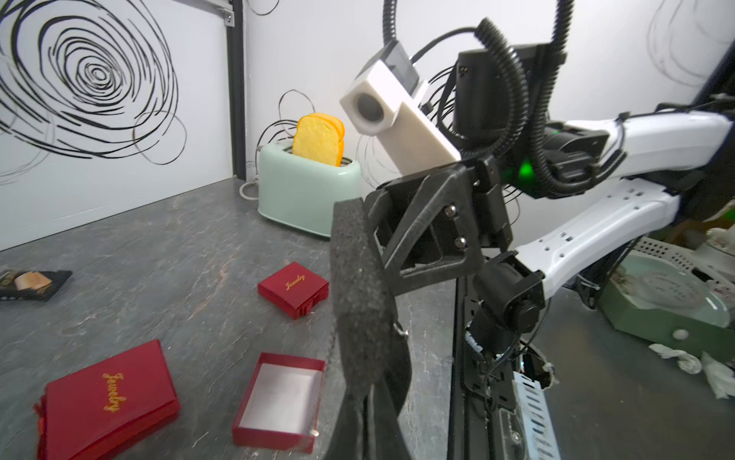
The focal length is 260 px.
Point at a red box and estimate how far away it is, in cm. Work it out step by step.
Pixel: (294, 288)
Endpoints: (275, 273), (315, 304)
Size in pixels = sqrt((315 - 275)^2 + (304 - 273)^2) = 51 px
Physical size: about 8.8 cm
Distance = focal length * physical size / size in pixels = 260 * 8.8 / 51 = 44.9 cm
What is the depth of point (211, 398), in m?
0.29
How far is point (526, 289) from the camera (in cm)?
32.5
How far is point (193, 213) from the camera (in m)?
0.59
